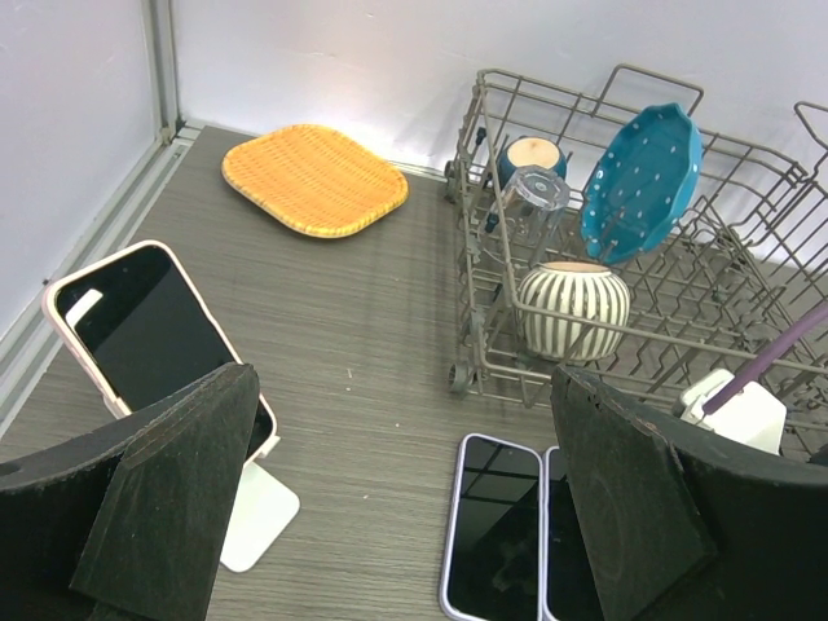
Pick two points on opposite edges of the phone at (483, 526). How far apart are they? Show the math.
True size ≈ 7.5 cm
Endpoints: (448, 526), (539, 527)
Size in the image = sqrt((539 - 448)^2 + (527 - 526)^2) = 91 px
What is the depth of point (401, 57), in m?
0.661
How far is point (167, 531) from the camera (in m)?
0.093
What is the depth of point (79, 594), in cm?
7.0
